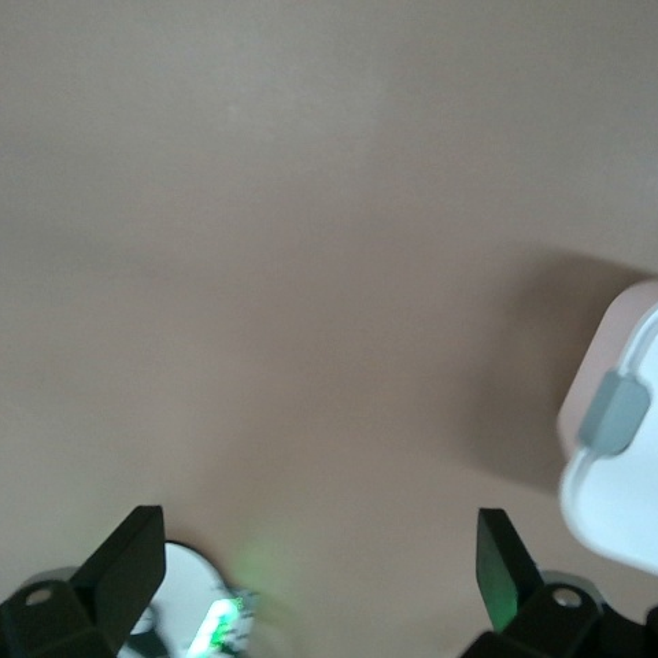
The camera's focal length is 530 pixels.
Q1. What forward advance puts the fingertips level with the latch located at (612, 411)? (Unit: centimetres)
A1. 22.2

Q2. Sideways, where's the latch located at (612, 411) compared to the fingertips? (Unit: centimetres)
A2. 19.8 right

